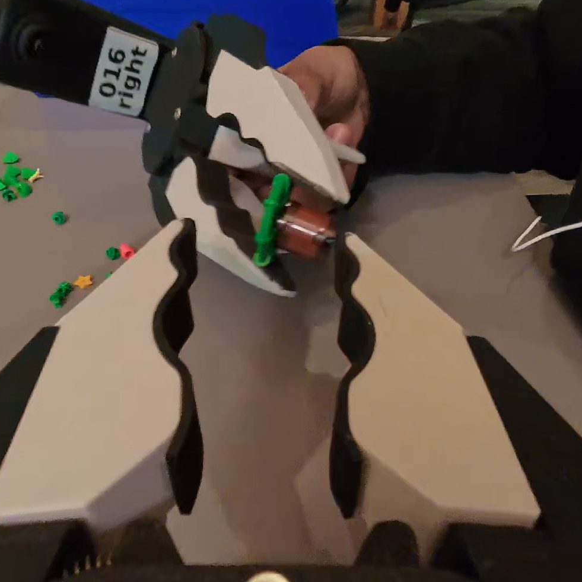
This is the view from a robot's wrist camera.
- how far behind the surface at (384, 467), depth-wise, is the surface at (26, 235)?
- 23.4 centimeters.
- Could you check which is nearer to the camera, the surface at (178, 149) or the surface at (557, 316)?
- The surface at (178, 149).
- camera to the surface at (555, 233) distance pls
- 29.4 centimeters.
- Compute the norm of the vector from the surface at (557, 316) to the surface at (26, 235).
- 32.7 centimeters.
